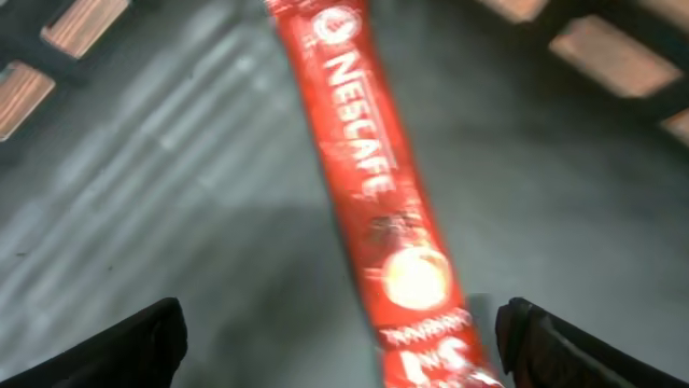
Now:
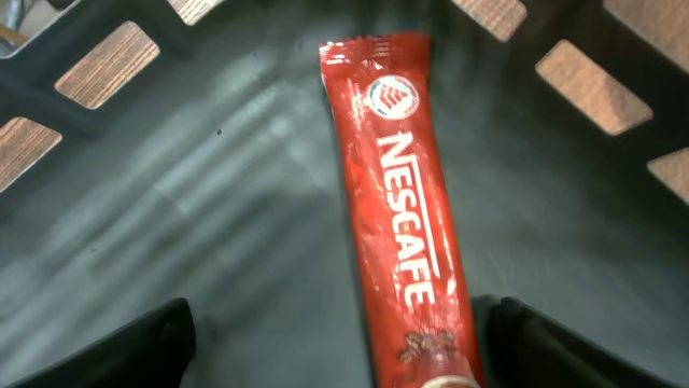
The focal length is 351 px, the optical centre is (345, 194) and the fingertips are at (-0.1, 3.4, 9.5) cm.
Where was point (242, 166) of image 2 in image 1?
[215, 101]
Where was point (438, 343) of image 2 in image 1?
[402, 222]
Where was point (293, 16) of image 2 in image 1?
out of view
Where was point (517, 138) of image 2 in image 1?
[451, 45]
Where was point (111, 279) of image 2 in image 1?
[111, 211]
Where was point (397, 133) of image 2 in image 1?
[343, 53]
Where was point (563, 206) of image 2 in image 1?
[496, 99]
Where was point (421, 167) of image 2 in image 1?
[368, 79]
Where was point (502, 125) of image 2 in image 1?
[436, 35]
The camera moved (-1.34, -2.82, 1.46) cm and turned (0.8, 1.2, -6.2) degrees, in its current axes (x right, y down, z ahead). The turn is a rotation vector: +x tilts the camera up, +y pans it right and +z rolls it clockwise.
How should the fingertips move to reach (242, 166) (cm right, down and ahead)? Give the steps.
Same point in image 1: (215, 101)
Lens distortion: small
Without the rotation = (215, 101) rotated by (-0.8, -1.2, 6.2) degrees = (218, 92)
Shift in y = 92 − 166 = -74 px
Pixels from centre = 92 − 194 = -102 px
Depth = (focal length × move down − pixels from centre × move ahead) ÷ shift = (351 × (-2.82) − (-102) × 1.46) ÷ (-74) = (-989.82 − (-148.92)) ÷ (-74) = -840.9 ÷ (-74) = 11.4 cm
Right of the camera = (x − centre x) × depth ÷ focal length = (242 − 345) × 11.4 ÷ 351 = -3.3 cm
Down from the camera = (y − centre y) × depth ÷ focal length = (166 − 194) × 11.4 ÷ 351 = -0.9 cm
Offset = (right, down, depth) − fingertips = (-3.3, -0.9, 11.4) − (-0.1, 3.4, 9.5) = (-3.2, -4.3, 1.9) cm
Between the fingers? no
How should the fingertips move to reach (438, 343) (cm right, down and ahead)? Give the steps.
Same point in image 1: (402, 222)
Lens distortion: small
Without the rotation = (402, 222) rotated by (-0.8, -1.2, 6.2) degrees = (391, 232)
Shift in y = 232 − 343 = -111 px
Pixels from centre = 232 − 194 = 38 px
Depth = (focal length × move down − pixels from centre × move ahead) ÷ shift = (351 × (-2.82) − 38 × 1.46) ÷ (-111) = (-989.82 − 55.48) ÷ (-111) = -1045.3 ÷ (-111) = 9.4 cm
Right of the camera = (x − centre x) × depth ÷ focal length = (438 − 345) × 9.4 ÷ 351 = 2.5 cm
Down from the camera = (y − centre y) × depth ÷ focal length = (343 − 194) × 9.4 ÷ 351 = 4.0 cm
Offset = (right, down, depth) − fingertips = (2.5, 4.0, 9.4) − (-0.1, 3.4, 9.5) = (2.6, 0.6, -0.1) cm
Between the fingers? maybe
